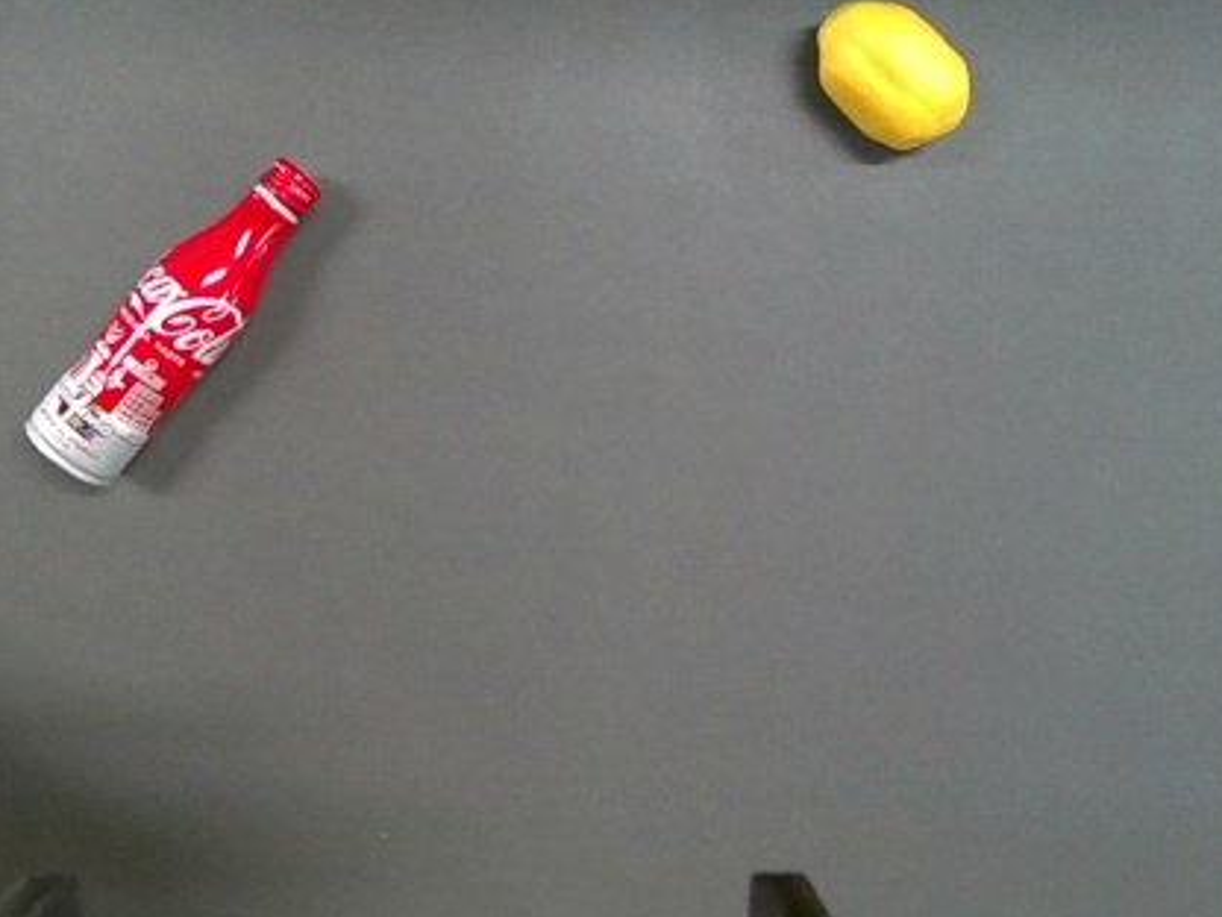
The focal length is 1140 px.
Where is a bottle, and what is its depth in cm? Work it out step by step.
Location: (183, 313)
Edges: (56, 466), (301, 173)
Size in the image = sqrt((301 - 56)^2 + (466 - 173)^2) = 382 px
Physical size ≈ 18.7 cm
Depth = focal length * physical size / size in the image = 1140 * 18.7 / 382 = 55.8 cm
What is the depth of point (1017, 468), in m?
0.609
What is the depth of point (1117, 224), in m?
0.592
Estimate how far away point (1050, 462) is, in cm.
60.9
